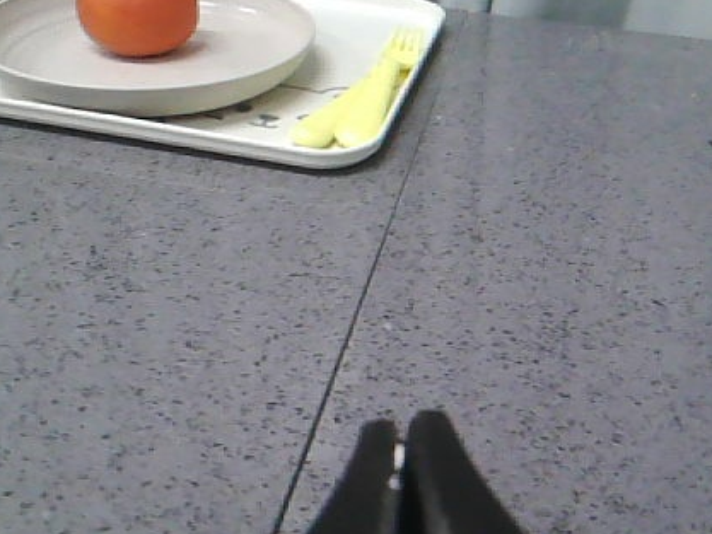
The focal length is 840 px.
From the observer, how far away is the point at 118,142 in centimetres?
45.0

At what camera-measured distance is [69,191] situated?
40.4 centimetres

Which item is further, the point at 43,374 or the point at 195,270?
the point at 195,270

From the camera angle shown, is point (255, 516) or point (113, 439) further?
point (113, 439)

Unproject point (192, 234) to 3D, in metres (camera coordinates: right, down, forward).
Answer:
(-0.072, -0.014, 0.376)

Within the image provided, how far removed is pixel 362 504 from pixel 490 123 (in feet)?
1.39

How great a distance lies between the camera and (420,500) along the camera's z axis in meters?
0.09

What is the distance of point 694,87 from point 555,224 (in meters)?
0.22

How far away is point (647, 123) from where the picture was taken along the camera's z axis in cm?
49.9

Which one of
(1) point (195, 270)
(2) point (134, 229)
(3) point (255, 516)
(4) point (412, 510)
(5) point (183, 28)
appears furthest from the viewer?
(5) point (183, 28)

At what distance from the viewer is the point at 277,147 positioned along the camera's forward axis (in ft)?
1.39

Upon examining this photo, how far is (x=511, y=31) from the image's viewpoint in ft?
2.04

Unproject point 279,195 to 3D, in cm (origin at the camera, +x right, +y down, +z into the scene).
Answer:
(-3.7, -3.5, 41.0)

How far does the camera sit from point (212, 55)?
0.54m

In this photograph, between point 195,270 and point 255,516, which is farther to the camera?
point 195,270

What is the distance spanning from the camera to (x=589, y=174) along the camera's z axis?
44.2 cm

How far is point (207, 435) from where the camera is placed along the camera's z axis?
277 mm

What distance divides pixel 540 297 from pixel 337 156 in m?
0.13

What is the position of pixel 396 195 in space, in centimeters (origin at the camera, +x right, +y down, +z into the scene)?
(2.0, -3.6, 41.6)

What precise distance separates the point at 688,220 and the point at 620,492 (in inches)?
7.34

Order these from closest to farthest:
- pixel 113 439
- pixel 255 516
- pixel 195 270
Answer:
1. pixel 255 516
2. pixel 113 439
3. pixel 195 270

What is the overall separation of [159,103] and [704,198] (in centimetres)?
28.7

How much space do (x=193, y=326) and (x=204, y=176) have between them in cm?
12.3
